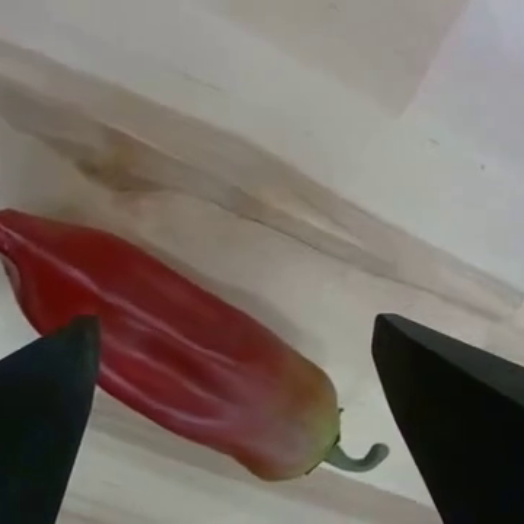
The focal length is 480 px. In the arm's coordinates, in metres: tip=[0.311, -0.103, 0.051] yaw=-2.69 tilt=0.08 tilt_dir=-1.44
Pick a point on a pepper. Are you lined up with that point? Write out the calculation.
Pepper: at (201, 370)
Where the gripper would land: (229, 264)
Gap right in the image ≈ -0.010 m
Gap up in the image ≈ -0.024 m
Image right, in the arm's axes = (cos(yaw), sin(yaw)) = (cos(-2.69), sin(-2.69)) = (-0.900, -0.436)
Image up, in the arm's axes = (-sin(yaw), cos(yaw)) = (0.436, -0.900)
Move = gap right · image right + gap up · image up = -0.010 · (-0.900, -0.436) + (-0.024) · (0.436, -0.900) = (-0.001, 0.026) m
Goal = tip + move = (0.311, -0.103) + (-0.001, 0.026) = (0.310, -0.077) m
Distance to move = √((-0.001)² + 0.026²) = 0.026 m
Lined up (within 0.02 m)? 0.026 ≥ 0.02, so no
